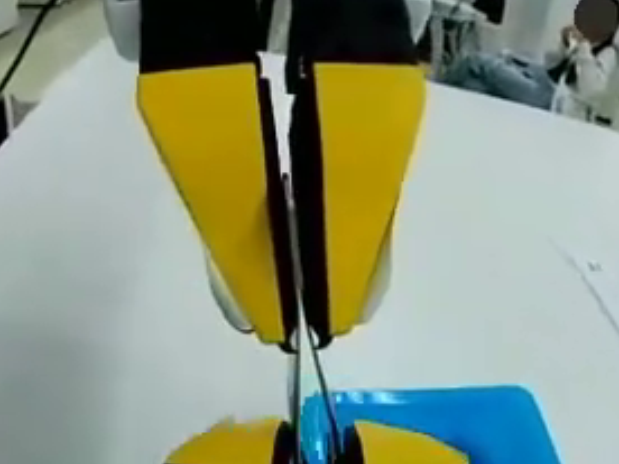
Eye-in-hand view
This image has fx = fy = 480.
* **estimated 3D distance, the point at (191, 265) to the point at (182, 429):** 127 mm
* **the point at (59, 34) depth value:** 2855 mm
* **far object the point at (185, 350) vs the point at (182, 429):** the point at (185, 350)
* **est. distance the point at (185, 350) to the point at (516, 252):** 310 mm
